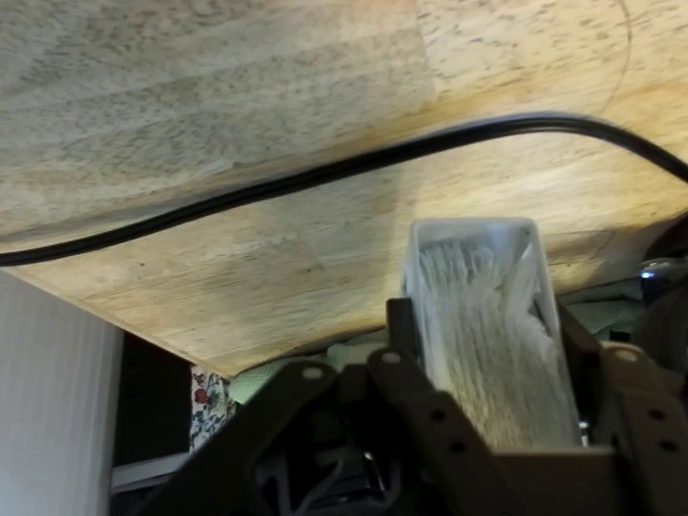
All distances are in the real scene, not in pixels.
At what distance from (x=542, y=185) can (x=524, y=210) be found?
0.076 feet

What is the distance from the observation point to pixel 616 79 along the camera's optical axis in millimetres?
209

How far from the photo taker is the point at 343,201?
26.2 cm

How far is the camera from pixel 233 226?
271 mm

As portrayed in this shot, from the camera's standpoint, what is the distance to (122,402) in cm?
167.9

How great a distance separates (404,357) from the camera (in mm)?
125

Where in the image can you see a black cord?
(377, 156)

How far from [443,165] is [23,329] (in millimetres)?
1541

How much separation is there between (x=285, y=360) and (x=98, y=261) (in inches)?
7.53

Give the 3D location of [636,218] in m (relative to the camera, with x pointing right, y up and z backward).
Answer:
(0.177, 0.024, -0.308)

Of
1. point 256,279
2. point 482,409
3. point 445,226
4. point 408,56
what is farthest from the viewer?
point 256,279

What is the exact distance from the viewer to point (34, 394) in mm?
1453

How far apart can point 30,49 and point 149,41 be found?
0.119 ft

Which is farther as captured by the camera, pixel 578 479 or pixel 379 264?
pixel 379 264

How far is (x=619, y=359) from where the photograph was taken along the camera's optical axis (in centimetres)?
12.0

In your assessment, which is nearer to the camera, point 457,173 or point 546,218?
point 457,173

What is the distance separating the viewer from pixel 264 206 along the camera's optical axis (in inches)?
10.15

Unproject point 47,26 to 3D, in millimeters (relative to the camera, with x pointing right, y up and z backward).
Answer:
(-90, 71, -168)
